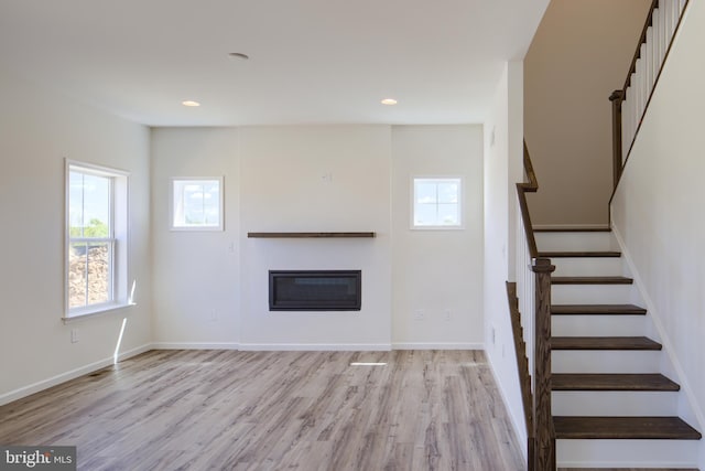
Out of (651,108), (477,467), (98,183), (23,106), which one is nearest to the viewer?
(477,467)

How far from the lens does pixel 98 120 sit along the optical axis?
5.14 meters

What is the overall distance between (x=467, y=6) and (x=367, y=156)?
125 inches

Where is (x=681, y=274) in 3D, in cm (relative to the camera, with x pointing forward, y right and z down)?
(297, 192, 22)

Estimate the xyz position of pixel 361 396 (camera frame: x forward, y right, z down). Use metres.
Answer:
(4.24, 0.08, 1.34)

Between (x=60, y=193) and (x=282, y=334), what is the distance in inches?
109

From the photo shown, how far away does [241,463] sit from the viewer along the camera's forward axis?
9.70 ft

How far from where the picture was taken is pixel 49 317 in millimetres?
4477

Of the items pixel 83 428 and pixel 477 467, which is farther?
pixel 83 428

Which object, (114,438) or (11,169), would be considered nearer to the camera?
(114,438)

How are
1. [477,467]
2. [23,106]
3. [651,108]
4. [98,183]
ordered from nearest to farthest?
1. [477,467]
2. [651,108]
3. [23,106]
4. [98,183]

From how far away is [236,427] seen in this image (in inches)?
139

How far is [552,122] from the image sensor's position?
18.4 ft

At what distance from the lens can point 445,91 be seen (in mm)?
4535

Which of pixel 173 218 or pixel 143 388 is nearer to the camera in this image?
pixel 143 388

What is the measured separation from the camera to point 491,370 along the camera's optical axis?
16.3ft

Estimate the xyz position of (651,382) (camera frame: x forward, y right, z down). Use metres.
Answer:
(3.05, 1.79, 0.88)

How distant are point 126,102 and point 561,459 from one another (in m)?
4.67

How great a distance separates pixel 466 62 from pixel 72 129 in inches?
143

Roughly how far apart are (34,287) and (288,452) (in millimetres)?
2745

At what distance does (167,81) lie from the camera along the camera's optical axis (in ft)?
13.9

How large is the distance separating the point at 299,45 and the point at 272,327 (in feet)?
11.7

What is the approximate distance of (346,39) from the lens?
131 inches
